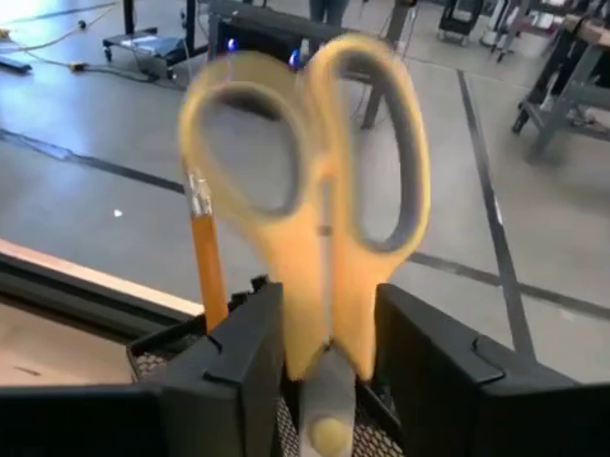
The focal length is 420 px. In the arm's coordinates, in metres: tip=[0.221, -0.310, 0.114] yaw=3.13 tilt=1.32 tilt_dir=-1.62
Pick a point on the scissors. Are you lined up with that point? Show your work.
Scissors: pixel (329, 293)
Spot straight below the gripper: (331, 321)
Offset right in the image ~ -0.001 m
Offset up in the image ~ 0.005 m
Image right, in the arm's axes = (cos(yaw), sin(yaw)) = (cos(3.13), sin(3.13)) = (-1.000, 0.012)
Image up, in the arm's axes = (-sin(yaw), cos(yaw)) = (-0.012, -1.000)
Move = offset right * image right + offset up * image up = -0.001 * (-1.000, 0.012) + 0.005 * (-0.012, -1.000) = (0.001, -0.005) m
New position = tip + move = (0.221, -0.310) + (0.001, -0.005) = (0.222, -0.315) m
Distance to move = sqrt(0.001**2 + (-0.005)**2) = 0.005 m
Lined up (within 0.02 m)? 0.005 < 0.02, so yes
